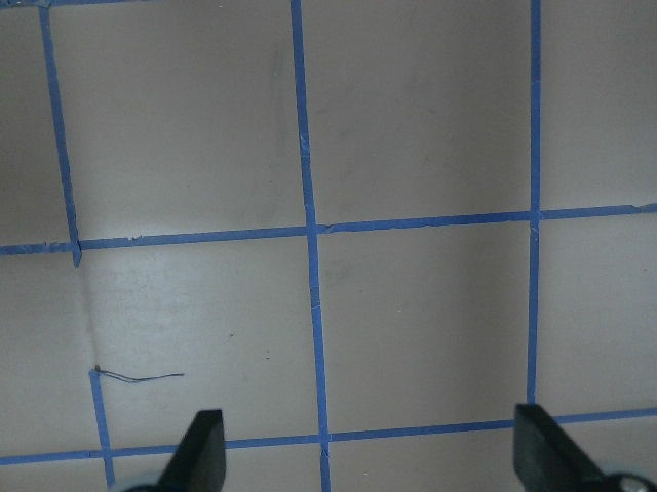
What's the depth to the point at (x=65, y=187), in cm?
48.7 centimeters.

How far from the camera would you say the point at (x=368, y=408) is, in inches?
21.2 inches.

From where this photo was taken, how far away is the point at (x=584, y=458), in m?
0.113 meters.

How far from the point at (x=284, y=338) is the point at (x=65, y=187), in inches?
10.9 inches.

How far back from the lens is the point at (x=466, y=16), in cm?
47.2 centimeters.

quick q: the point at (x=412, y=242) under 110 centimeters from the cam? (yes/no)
Yes.

